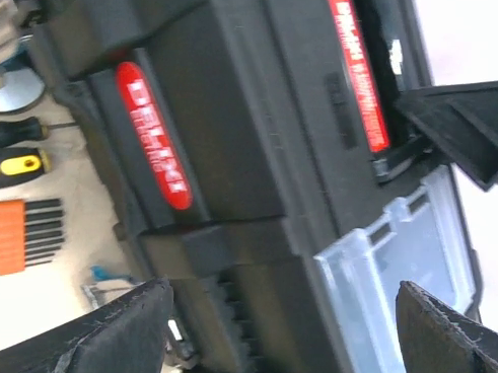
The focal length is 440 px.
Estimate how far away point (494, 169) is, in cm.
25.0
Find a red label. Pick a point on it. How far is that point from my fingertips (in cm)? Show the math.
Where the fingertips would meet: pixel (277, 284), depth ≈ 14.8 cm
Red label: pixel (138, 97), depth ≈ 21.4 cm
Forward = object depth − fingertip depth = 21.4 − 14.8 = 6.6 cm
Right of the fingertips ≈ -7.2 cm
Down from the fingertips ≈ -8.1 cm
Total distance = √(forward² + right² + down²) = √(6.6² + (-7.2)² + (-8.1)²) = 12.7 cm
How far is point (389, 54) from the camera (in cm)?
25.3
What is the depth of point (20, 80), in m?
0.30
